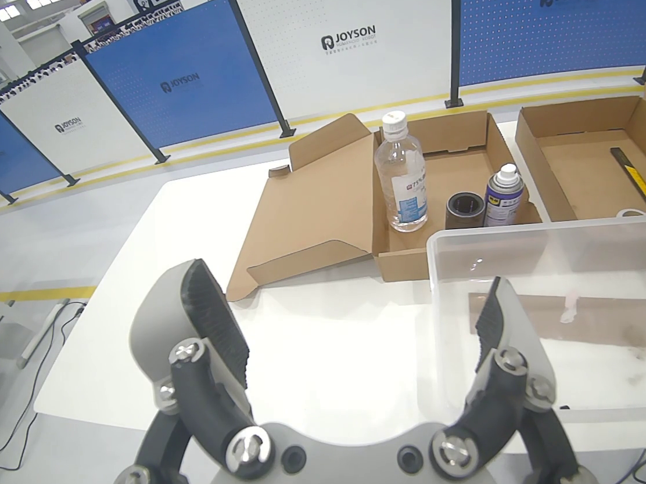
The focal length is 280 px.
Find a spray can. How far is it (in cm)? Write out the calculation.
Pixel: (505, 186)
Edge pixels: (486, 194), (521, 196)
Size in the image = sqrt((521 - 486)**2 + (196 - 194)**2) = 35 px
Real size ~ 4.2 cm
Depth = focal length * real size / size in the image = 280 * 4.2 / 35 = 33.6 cm
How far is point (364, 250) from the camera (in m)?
0.369
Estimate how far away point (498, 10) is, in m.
1.767
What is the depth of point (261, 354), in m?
0.394
